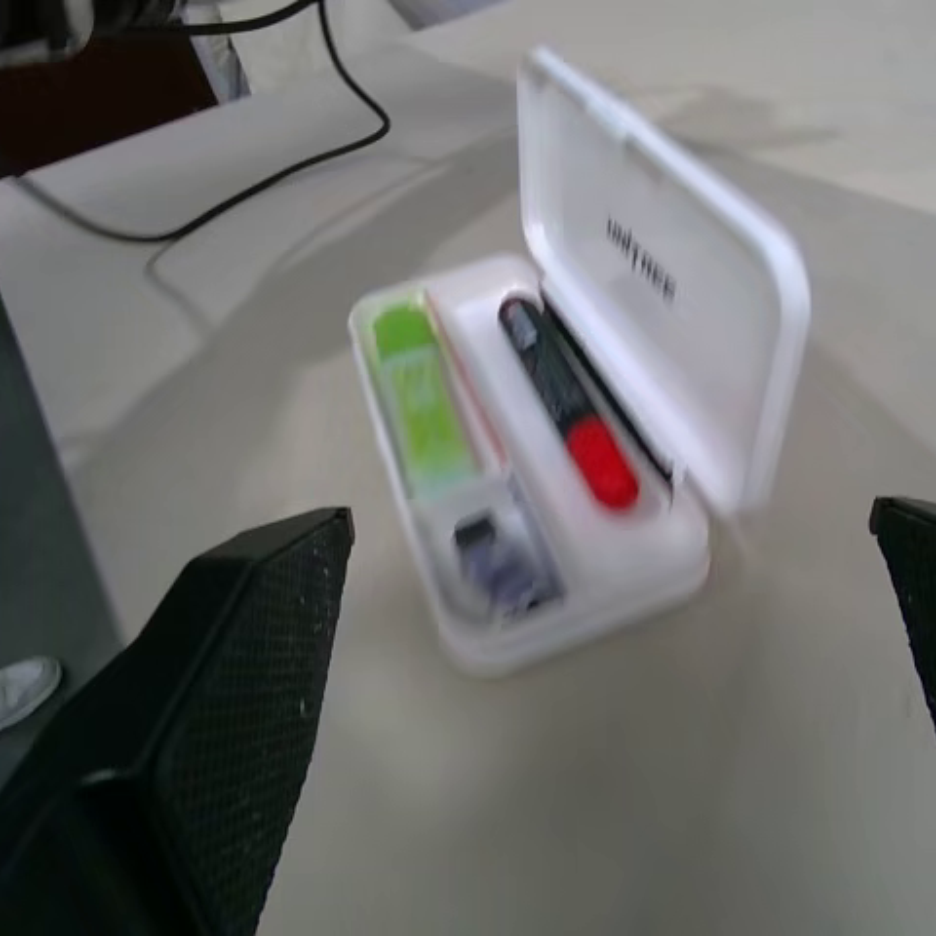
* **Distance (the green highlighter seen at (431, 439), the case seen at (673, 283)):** 10.8 cm
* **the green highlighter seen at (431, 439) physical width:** 2.5 cm
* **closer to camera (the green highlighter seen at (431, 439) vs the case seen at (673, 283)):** the case
